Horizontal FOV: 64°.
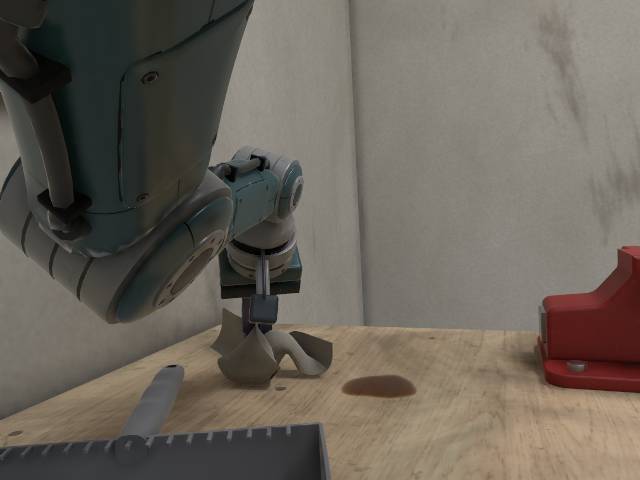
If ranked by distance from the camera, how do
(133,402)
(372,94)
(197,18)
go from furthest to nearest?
(372,94) > (133,402) > (197,18)

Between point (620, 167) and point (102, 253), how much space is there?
1588 mm

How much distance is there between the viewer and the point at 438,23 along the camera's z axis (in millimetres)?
1598

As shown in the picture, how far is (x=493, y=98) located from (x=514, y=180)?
25.8cm

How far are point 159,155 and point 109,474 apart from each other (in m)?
0.261

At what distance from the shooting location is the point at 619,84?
4.737 feet

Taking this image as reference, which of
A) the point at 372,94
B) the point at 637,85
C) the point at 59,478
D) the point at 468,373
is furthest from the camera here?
the point at 372,94

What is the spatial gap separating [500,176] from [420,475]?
1.355 metres

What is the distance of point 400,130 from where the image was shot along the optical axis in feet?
5.455

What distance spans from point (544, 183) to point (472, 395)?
1201mm

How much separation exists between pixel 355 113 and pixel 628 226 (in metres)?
0.888

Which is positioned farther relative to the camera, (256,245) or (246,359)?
(246,359)

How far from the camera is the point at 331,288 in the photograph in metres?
1.445

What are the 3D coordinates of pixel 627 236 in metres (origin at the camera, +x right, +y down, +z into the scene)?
(0.879, -0.010, 1.465)

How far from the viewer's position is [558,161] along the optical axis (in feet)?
4.958

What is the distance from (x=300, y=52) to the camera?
127.5cm

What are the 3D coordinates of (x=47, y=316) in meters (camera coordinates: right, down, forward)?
(-0.295, 0.083, 0.555)

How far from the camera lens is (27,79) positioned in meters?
0.105

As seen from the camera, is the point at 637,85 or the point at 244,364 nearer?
the point at 244,364

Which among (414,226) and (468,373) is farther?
(414,226)

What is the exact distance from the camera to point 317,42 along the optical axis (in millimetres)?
1394

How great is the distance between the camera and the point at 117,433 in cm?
45.1

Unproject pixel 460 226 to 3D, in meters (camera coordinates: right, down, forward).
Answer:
(0.444, -0.043, 1.621)
